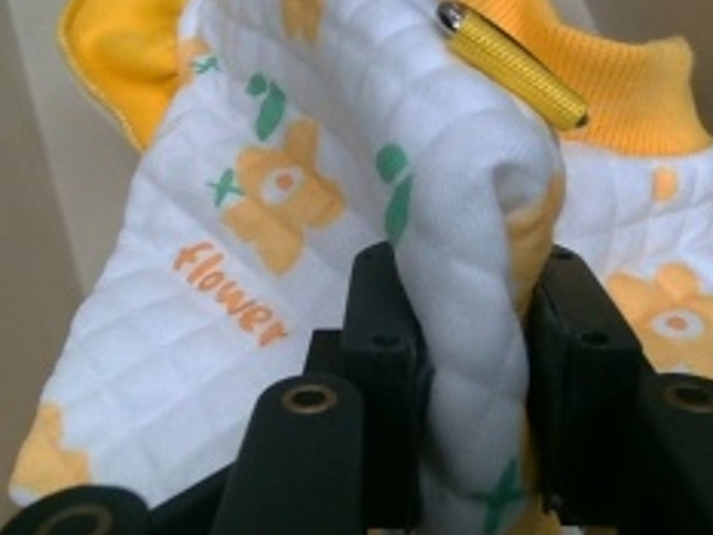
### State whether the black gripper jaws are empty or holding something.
Holding something

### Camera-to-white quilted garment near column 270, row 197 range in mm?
133 mm

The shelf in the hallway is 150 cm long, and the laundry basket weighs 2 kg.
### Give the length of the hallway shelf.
150 cm

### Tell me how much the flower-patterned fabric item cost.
Can't tell from the photo

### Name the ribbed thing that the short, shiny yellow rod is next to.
The orange ribbed trim

